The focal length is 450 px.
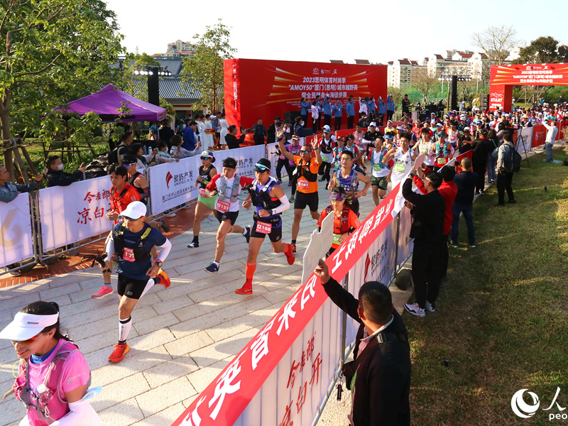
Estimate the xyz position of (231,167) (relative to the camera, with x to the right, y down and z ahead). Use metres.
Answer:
(-0.88, -0.76, 7.41)

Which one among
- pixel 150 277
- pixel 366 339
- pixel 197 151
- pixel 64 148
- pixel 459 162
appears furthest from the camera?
pixel 64 148

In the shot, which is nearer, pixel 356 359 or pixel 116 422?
pixel 356 359

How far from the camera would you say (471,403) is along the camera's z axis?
14.6 ft

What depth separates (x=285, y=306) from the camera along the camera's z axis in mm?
3065

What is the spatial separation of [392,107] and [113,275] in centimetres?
2551

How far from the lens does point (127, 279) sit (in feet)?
16.7

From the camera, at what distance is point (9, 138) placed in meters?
8.86

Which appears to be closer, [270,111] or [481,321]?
[481,321]

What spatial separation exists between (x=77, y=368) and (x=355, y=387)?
1.71 m

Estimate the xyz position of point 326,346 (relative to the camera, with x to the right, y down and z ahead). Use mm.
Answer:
(365, 1158, 3868)

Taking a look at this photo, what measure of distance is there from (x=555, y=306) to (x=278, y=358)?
5.29 metres

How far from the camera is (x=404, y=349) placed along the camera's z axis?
266 centimetres

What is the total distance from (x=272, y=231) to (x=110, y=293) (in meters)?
2.66

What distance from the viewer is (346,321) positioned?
4585 millimetres

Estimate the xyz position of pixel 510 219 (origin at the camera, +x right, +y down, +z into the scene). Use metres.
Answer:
(5.37, 0.16, 10.55)

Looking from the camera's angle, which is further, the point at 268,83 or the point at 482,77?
the point at 482,77

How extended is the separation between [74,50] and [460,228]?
30.3 ft

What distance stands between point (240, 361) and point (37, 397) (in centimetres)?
135

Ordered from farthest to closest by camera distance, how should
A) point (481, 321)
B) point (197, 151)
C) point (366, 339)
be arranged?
1. point (197, 151)
2. point (481, 321)
3. point (366, 339)

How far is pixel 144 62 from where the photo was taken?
20.4 meters

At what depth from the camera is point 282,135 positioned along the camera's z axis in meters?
12.8

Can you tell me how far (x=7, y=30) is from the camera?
847cm
